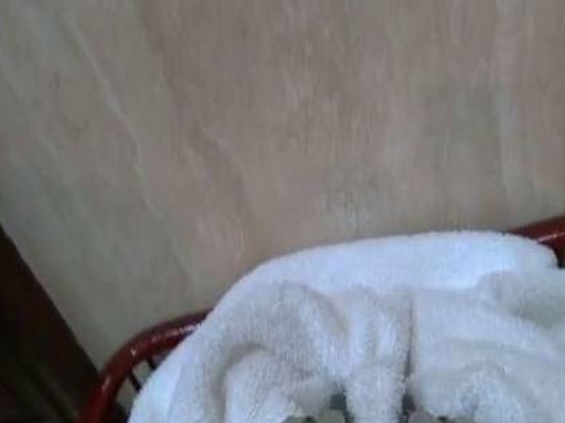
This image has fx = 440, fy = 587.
Give the depth of the spot at pixel <64, 129> relative to the camera.
A: 283 millimetres
B: 1958 millimetres
C: 539 millimetres
D: 1028 millimetres
A
Depth to the spot at pixel <307, 207>, please.
A: 475 millimetres
B: 795 millimetres
C: 283 millimetres
C
So how far is the spot at pixel <64, 129> from the spot at pixel <2, 42>?
A: 27 millimetres
B: 42 millimetres
B
